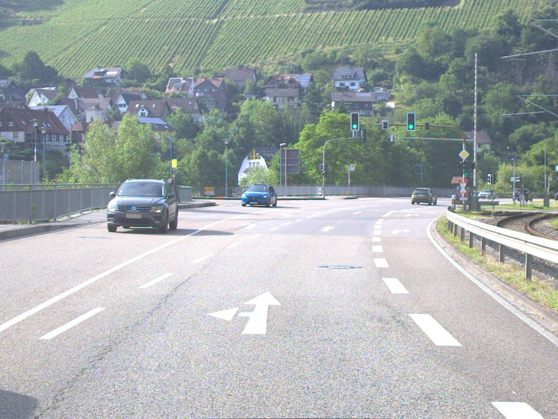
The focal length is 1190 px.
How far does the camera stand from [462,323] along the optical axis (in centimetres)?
1391

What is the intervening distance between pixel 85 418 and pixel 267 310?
23.5 feet

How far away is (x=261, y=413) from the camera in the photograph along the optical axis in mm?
8099

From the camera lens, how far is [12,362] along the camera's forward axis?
33.9ft

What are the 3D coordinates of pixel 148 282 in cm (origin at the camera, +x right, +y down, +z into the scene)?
(-209, 115, 1905)

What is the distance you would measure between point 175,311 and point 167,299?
161 centimetres

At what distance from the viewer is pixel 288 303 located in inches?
628

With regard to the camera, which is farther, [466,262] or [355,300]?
[466,262]

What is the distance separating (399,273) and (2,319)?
10.1 metres

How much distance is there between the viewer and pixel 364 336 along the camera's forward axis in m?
12.5

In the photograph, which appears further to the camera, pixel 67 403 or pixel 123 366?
pixel 123 366

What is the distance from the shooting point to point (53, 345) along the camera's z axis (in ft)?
37.5

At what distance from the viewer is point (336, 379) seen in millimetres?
9740

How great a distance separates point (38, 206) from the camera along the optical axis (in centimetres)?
4054

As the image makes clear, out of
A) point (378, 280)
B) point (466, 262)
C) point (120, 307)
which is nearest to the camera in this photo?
point (120, 307)

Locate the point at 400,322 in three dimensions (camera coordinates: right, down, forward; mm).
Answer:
(1401, 1289, 13771)

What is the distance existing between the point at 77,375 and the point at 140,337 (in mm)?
2477

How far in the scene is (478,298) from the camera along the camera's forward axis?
1735 cm

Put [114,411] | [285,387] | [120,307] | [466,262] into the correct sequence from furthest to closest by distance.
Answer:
[466,262] → [120,307] → [285,387] → [114,411]

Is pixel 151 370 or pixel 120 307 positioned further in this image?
pixel 120 307

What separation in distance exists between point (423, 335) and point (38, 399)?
5184 mm

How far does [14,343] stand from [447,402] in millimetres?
4800

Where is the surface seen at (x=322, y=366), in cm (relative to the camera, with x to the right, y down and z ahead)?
(38, 135, 1039)
